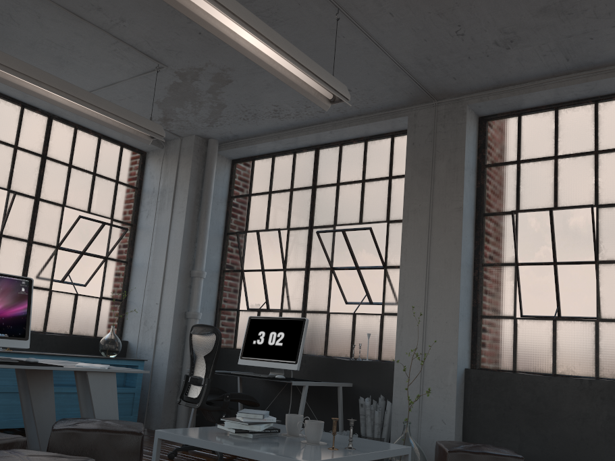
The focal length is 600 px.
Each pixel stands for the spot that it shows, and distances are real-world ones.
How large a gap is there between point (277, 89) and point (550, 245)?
272 centimetres

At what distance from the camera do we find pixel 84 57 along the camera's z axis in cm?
518

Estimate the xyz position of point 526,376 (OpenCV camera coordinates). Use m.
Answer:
(1.71, 1.14, 4.67)

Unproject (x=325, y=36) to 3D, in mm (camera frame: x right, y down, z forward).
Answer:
(131, -1457, 4552)

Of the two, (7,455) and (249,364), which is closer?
(7,455)

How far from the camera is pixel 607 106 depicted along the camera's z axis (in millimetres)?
4936

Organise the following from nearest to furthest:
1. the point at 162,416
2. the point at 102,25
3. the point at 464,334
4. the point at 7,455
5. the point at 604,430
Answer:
1. the point at 7,455
2. the point at 604,430
3. the point at 102,25
4. the point at 464,334
5. the point at 162,416

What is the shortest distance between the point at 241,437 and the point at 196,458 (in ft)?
6.48

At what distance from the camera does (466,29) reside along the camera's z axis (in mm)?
4325

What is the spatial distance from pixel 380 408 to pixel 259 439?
234 centimetres

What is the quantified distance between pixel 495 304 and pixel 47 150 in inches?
184

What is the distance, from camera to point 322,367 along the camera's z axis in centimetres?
575

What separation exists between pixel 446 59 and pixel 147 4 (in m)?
2.29

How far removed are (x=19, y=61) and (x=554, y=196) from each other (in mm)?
4192

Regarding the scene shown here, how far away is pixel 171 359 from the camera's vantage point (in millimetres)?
6311

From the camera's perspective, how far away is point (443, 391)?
4.85 metres

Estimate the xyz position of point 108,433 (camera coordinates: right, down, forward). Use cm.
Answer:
(-104, 106, 305)

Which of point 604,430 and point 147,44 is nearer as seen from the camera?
point 604,430

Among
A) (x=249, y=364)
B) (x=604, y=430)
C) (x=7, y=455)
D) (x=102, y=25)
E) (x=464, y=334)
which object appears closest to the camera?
(x=7, y=455)

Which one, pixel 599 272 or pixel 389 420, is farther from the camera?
pixel 389 420

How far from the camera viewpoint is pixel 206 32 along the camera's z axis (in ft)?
15.2

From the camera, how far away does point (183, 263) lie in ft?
21.5

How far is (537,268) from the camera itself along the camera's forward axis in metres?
4.98
